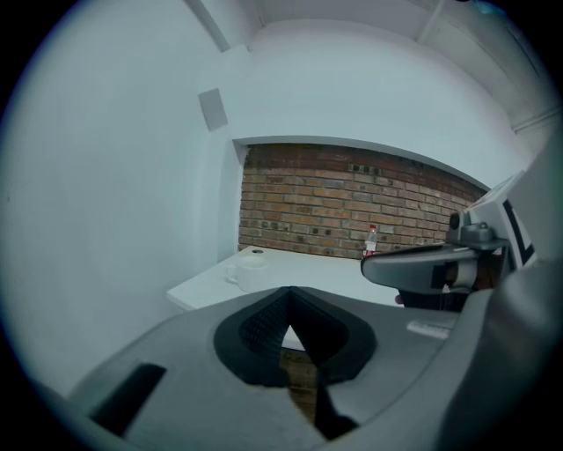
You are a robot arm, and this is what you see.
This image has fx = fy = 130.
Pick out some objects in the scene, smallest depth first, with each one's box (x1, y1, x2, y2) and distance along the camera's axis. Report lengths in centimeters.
1. white mug: [226, 255, 267, 292], 36.4 cm
2. clear plastic bottle: [362, 225, 377, 258], 63.7 cm

